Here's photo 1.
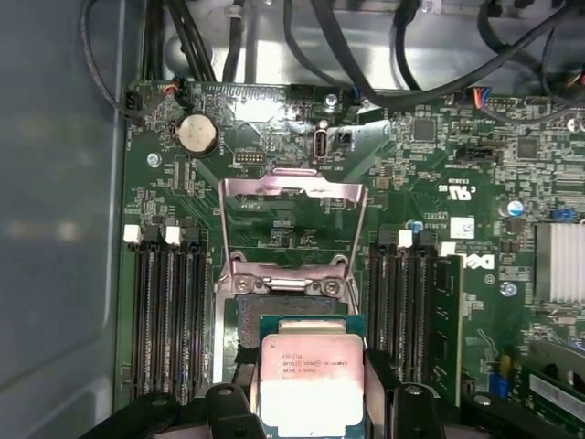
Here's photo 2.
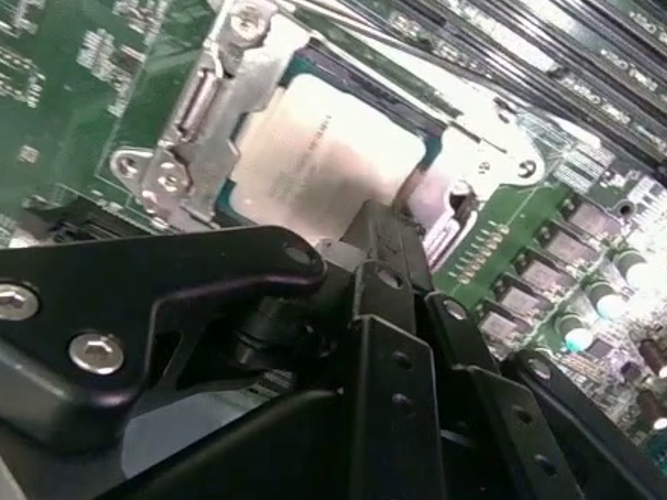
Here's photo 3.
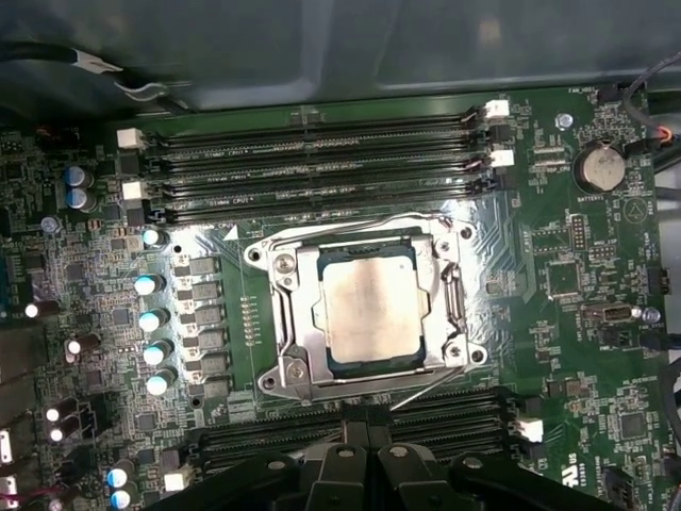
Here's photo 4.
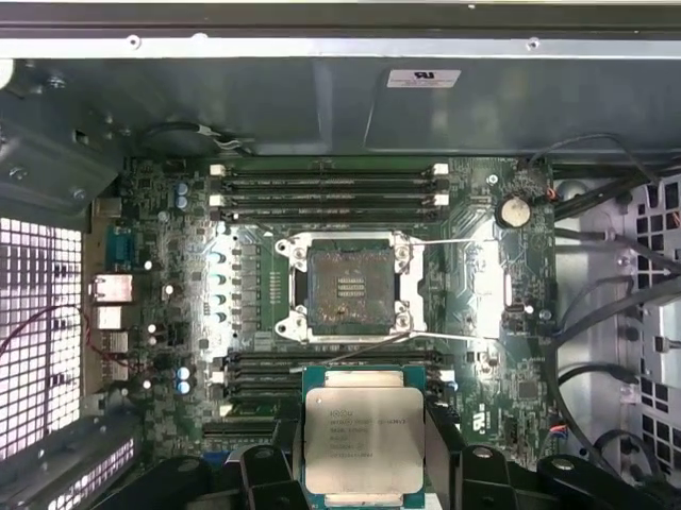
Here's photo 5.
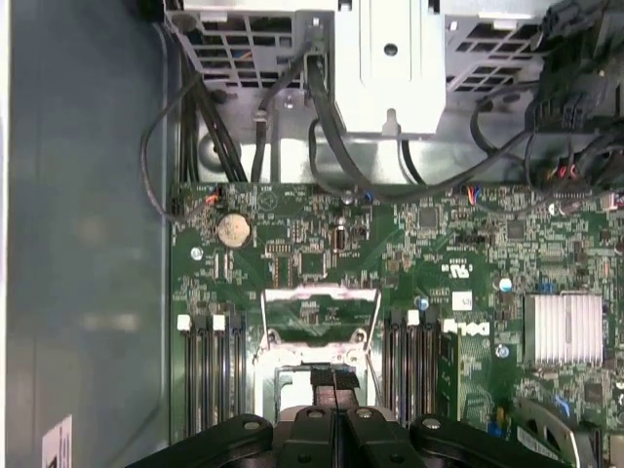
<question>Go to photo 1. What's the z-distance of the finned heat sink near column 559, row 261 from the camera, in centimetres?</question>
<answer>~18.6 centimeters</answer>
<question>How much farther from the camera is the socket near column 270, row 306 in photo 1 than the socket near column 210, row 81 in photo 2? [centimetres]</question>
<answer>3.7 centimeters</answer>
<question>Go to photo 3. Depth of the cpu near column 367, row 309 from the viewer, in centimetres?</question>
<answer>~18.1 centimeters</answer>
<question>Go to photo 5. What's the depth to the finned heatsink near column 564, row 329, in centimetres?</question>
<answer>~24.4 centimeters</answer>
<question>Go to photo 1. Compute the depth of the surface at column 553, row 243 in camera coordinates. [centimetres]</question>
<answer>~18.7 centimeters</answer>
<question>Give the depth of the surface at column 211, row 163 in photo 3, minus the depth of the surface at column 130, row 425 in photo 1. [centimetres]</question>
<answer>8.7 centimeters</answer>
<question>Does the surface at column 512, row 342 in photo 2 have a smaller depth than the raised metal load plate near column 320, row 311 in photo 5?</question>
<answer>yes</answer>
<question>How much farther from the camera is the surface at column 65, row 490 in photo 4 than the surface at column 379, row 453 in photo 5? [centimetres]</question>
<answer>12.2 centimeters</answer>
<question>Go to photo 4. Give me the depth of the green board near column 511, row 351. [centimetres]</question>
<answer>~29.1 centimeters</answer>
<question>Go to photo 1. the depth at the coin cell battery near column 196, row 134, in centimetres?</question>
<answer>~19.1 centimeters</answer>
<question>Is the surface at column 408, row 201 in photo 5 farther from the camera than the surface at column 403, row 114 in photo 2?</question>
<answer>yes</answer>
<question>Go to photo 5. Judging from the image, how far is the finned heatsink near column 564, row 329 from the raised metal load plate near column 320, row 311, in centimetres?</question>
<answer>~15.6 centimeters</answer>
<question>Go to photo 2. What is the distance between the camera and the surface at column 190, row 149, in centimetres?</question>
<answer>~16.2 centimeters</answer>
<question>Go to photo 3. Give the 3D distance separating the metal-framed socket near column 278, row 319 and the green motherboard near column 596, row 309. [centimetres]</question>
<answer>~14.5 centimeters</answer>
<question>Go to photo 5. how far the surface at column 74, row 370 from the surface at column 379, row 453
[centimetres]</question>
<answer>~11.9 centimeters</answer>
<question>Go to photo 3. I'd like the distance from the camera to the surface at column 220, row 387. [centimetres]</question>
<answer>~17.7 centimeters</answer>
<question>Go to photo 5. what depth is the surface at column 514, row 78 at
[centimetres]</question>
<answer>~23.4 centimeters</answer>
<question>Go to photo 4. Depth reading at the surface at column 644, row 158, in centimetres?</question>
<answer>~29.2 centimeters</answer>
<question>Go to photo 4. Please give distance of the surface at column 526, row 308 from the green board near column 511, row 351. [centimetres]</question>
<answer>~3.3 centimeters</answer>
